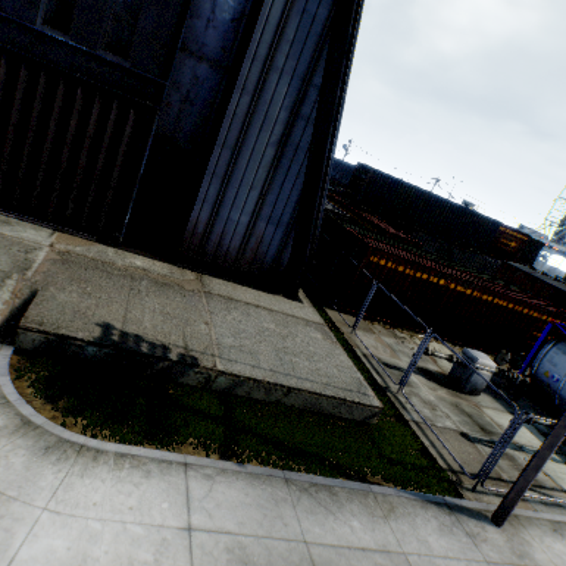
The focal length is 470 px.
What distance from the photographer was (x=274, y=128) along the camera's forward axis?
48.0ft

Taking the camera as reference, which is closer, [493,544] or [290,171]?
[493,544]

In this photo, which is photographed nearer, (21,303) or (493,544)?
(493,544)

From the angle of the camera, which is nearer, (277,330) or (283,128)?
(277,330)

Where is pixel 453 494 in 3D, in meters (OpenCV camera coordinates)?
(3.66, 4.57, 10.14)

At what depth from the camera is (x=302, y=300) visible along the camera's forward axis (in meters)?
16.9

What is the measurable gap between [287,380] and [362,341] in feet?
20.3

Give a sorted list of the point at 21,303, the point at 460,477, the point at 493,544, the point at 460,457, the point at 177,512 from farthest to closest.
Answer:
the point at 460,457 > the point at 460,477 > the point at 21,303 > the point at 493,544 > the point at 177,512

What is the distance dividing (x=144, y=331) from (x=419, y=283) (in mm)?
12826

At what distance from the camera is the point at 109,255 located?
13.8m

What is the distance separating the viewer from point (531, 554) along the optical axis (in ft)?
30.2

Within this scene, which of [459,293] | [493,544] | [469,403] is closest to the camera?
[493,544]

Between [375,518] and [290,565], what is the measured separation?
229 centimetres

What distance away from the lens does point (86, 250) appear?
43.8 feet

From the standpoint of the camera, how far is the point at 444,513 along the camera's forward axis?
9.34m

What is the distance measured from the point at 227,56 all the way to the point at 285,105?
7.17 ft

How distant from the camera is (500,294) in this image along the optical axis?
68.4 ft

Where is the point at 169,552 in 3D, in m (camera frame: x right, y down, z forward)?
(-1.50, 3.57, 6.14)

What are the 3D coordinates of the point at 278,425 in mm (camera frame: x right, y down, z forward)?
(-101, 3056, 9993)

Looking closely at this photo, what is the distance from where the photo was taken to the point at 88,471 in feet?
22.4

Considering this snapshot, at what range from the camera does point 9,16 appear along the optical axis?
11.9 meters

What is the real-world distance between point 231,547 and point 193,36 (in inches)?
497

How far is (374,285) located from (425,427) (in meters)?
5.62
